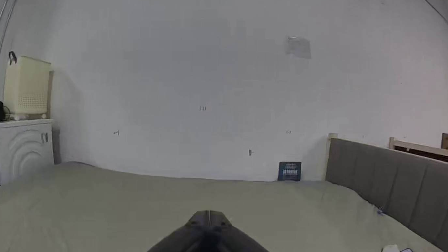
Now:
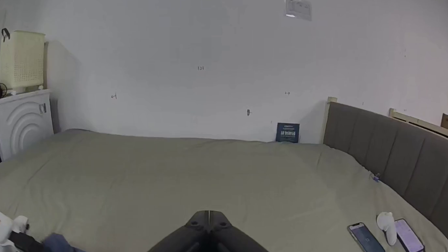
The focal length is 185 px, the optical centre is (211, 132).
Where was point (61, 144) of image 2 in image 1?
[61, 177]
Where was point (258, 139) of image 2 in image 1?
[261, 178]
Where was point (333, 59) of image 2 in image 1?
[332, 95]
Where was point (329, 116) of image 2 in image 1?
[330, 153]
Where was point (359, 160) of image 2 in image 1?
[362, 194]
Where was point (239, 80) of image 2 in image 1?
[241, 120]
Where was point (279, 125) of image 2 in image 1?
[281, 164]
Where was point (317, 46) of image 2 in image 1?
[317, 83]
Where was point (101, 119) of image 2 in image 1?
[103, 154]
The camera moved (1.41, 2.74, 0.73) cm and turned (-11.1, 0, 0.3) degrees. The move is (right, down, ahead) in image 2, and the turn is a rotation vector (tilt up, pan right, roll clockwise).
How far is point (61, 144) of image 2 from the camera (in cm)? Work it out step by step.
Same point in image 1: (61, 177)
Lens distortion: too large to triangulate
Depth by eye ≈ 90.6 cm
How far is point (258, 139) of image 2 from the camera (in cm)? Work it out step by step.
Same point in image 1: (261, 178)
Lens distortion: small
Corrected for the turn = (261, 178) rotated by (11.1, 0, -0.3) degrees = (260, 141)
Shift in x = 260 - 258 = 2 px, too small to triangulate
Depth by eye ≈ 129.9 cm
